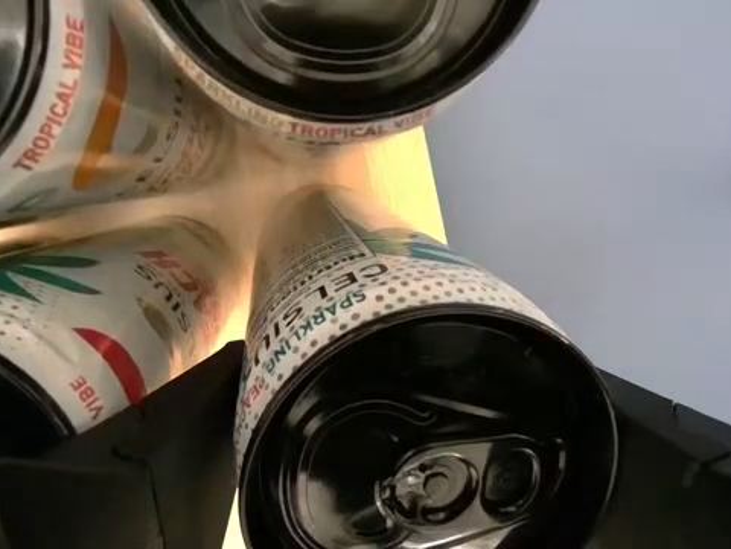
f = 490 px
Input: Find the distance between the surface at <561, 205> and the camera.
Output: 284 mm.
Input: Camera distance of the surface at <465, 147>?
Output: 273 mm.
Input: Let me know the depth of the surface at <485, 505>.
Output: 76 mm.
Input: Depth-wise, which is further back, the surface at <643, 258> or the surface at <492, 403>?
Output: The surface at <643, 258>.
